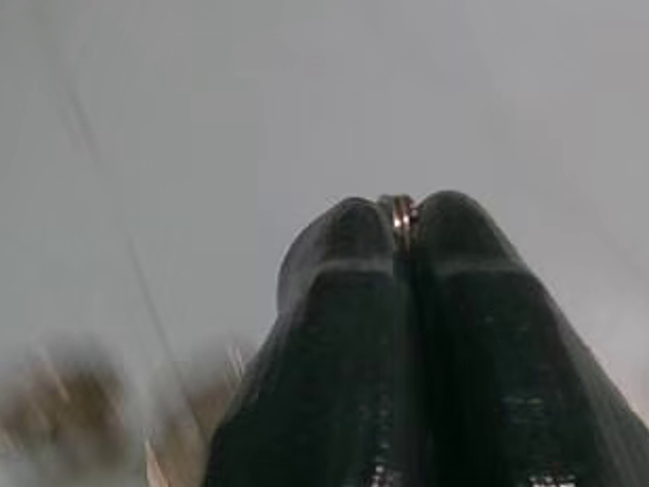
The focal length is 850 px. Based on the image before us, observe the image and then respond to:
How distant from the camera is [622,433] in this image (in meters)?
0.06

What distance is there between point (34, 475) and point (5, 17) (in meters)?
0.20

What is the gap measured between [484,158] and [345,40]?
7.6cm

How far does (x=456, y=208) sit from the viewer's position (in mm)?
95

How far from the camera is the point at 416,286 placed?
0.258ft

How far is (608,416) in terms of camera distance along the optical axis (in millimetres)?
64

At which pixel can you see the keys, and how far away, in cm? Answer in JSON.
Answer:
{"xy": [51, 422], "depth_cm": 16.6}

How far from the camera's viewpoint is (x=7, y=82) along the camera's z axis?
0.27 meters

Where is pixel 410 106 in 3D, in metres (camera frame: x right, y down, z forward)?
(0.025, -0.040, 0.244)

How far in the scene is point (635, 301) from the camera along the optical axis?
18.1 centimetres

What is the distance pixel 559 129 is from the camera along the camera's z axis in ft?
0.75

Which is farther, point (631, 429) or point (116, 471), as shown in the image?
point (116, 471)

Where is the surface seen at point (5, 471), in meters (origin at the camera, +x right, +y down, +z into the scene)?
(-0.058, 0.041, 0.159)

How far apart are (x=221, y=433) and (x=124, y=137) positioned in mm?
187

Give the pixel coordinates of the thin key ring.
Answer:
(395,204)

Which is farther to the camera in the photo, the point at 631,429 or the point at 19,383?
the point at 19,383

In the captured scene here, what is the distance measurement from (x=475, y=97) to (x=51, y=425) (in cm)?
14.5

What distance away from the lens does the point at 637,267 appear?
188mm
